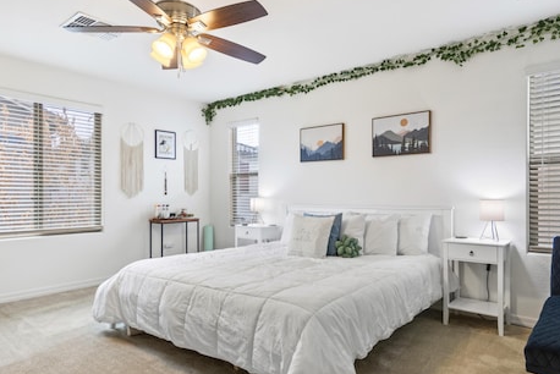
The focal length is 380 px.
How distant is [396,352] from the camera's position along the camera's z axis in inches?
107

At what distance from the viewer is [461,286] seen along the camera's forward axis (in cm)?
359

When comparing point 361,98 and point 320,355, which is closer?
point 320,355

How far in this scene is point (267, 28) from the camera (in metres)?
3.41

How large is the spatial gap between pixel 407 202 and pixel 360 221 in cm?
64

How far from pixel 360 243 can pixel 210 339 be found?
1812 millimetres

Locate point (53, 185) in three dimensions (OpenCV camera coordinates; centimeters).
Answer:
(-264, -2, 465)

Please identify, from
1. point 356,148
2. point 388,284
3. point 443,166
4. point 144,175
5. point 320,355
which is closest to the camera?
point 320,355

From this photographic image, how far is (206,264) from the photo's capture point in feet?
9.86

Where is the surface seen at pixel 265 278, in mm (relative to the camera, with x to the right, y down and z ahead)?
(-90, 618, 2576)

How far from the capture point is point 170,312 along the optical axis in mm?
2532

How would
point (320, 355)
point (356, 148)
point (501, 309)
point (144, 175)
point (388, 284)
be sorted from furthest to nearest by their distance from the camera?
point (144, 175) > point (356, 148) > point (501, 309) > point (388, 284) > point (320, 355)

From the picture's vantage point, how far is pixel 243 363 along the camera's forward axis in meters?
2.11

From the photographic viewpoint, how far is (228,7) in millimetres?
2370

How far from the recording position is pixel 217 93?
18.4 feet

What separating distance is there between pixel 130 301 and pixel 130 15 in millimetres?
2296

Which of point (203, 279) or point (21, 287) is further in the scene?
point (21, 287)

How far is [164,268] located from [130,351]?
643 millimetres

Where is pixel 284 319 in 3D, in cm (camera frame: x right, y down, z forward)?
(3, 69, 196)

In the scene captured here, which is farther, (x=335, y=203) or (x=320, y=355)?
(x=335, y=203)

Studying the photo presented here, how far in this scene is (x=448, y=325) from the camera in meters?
3.28

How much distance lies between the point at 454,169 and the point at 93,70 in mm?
4211

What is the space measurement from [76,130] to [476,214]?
183 inches
